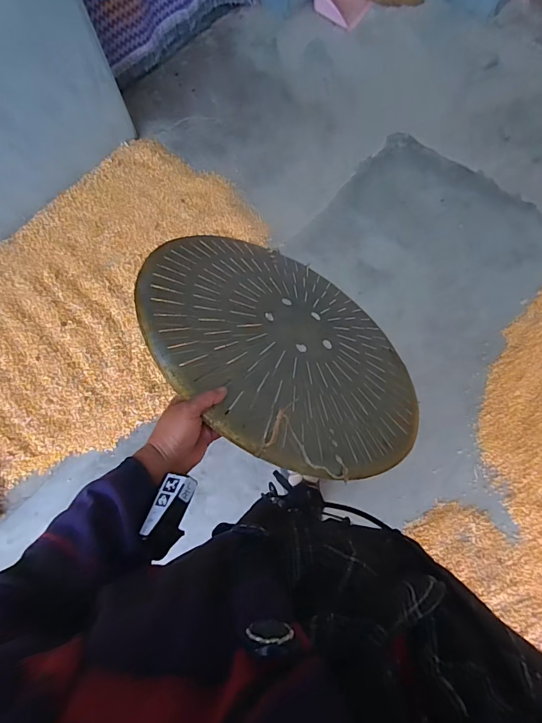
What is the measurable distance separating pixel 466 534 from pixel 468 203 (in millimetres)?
1265

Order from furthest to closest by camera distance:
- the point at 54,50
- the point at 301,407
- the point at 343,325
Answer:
the point at 54,50
the point at 343,325
the point at 301,407

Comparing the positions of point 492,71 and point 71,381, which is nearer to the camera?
point 71,381

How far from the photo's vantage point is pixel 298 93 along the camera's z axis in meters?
1.835

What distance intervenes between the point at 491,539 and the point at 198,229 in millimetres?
1474

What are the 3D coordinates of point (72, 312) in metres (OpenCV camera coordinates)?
(-0.726, -0.180, 1.462)

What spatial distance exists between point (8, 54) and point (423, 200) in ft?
5.029

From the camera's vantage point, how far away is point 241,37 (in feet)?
6.278

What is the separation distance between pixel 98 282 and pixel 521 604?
5.692 ft

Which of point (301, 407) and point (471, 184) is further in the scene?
point (471, 184)

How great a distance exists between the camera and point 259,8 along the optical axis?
1.935 metres

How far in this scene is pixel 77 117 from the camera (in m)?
1.498

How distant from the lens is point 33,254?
1.526 metres

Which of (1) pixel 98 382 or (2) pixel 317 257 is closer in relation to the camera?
(1) pixel 98 382

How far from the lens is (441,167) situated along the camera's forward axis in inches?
64.89

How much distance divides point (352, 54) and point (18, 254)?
5.607 ft

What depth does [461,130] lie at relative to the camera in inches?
70.37

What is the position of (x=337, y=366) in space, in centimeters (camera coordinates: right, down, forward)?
(11.1, 0.9, 66.1)

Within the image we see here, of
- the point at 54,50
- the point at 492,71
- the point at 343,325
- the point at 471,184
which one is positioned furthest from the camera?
the point at 492,71

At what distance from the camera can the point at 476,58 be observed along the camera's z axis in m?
1.839

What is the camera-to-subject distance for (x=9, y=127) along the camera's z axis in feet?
4.549

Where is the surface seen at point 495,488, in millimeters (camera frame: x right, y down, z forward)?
(711, 401, 1264)

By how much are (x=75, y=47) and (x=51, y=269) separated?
29.24 inches
